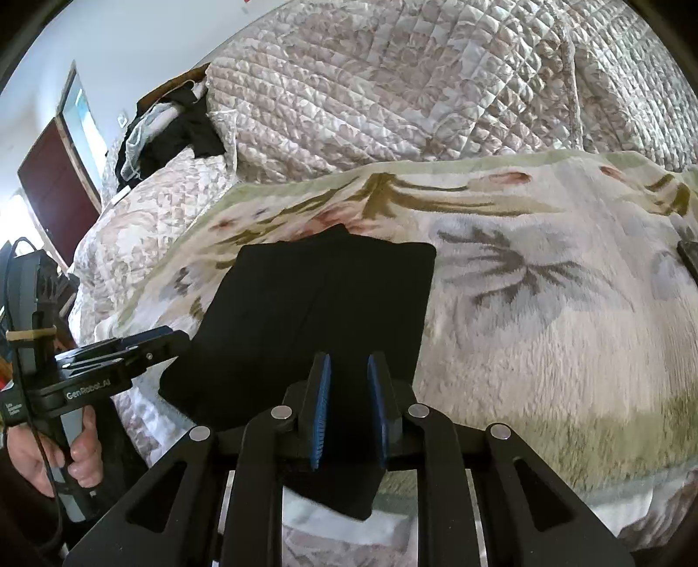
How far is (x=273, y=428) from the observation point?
6.8 cm

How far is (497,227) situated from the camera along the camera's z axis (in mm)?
234

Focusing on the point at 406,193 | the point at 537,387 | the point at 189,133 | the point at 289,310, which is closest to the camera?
the point at 537,387

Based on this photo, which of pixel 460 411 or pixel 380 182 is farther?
pixel 380 182

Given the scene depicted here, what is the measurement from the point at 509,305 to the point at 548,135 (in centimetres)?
43.6

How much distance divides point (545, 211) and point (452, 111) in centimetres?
27.4

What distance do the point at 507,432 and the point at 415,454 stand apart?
0.029 m

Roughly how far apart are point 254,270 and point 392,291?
0.454ft

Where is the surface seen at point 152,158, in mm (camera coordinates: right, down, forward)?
(-528, -365, 516)

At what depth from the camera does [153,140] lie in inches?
19.54

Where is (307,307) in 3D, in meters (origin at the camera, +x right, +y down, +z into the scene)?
(-0.028, 0.010, 0.191)

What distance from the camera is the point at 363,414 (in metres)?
0.123

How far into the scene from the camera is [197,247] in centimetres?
42.8

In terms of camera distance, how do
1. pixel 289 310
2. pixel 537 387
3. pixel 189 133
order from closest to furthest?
pixel 537 387 → pixel 289 310 → pixel 189 133

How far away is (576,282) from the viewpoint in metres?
0.155

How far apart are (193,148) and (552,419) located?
786 millimetres

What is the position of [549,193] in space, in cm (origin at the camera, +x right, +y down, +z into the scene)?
(25.0, -12.2, 24.4)

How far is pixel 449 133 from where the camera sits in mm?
398

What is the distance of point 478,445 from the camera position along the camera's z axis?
63mm

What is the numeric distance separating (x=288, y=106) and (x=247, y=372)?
22.10 inches

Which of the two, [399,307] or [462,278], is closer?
[399,307]

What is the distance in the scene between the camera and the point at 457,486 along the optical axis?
0.150 ft

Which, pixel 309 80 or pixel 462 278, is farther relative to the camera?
pixel 309 80
